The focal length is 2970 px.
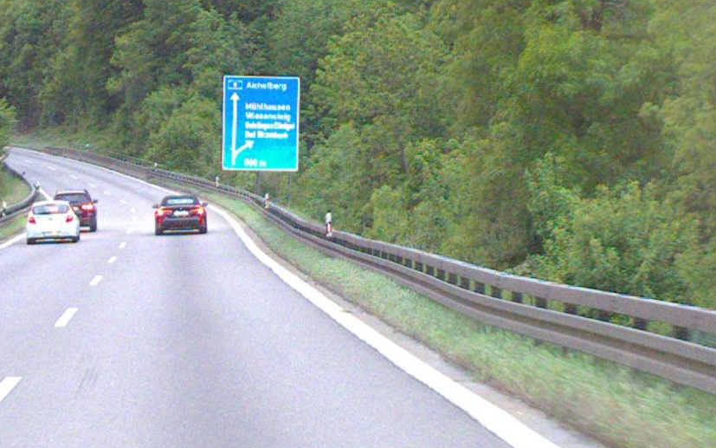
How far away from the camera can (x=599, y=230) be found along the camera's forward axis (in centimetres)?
6923

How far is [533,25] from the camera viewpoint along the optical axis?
3050 inches

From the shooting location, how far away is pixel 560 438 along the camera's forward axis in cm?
2135

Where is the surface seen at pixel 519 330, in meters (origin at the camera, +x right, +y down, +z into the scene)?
(1.71, 1.13, 31.59)

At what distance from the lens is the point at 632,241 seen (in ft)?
213

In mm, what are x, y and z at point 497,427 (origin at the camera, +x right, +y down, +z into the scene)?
(1035, 1502, 22053)

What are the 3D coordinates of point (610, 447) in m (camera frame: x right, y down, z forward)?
(1.76, 1.55, 20.77)

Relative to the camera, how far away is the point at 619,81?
243 feet

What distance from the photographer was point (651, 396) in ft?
69.7

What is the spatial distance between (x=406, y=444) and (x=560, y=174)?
5541 cm

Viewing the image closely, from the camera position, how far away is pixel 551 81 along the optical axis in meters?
74.9

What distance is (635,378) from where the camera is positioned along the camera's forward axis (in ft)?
74.5

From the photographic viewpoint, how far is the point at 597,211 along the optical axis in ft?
227
